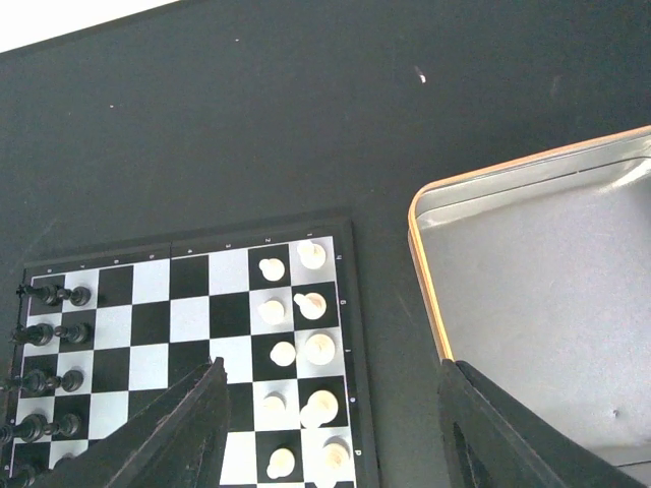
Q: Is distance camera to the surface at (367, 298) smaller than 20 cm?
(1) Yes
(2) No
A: (2)
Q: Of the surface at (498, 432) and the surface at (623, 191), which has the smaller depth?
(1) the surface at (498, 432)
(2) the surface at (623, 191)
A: (1)
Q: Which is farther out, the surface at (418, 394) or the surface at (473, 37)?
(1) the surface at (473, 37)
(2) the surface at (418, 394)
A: (1)
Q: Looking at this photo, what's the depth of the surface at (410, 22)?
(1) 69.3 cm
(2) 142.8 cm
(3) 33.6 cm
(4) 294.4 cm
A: (3)
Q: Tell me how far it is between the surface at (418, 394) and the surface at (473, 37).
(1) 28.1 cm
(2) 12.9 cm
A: (1)
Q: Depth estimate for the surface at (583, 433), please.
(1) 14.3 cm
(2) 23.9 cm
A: (2)
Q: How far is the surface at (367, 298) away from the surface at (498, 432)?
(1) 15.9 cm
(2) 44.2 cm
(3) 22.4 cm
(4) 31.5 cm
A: (3)
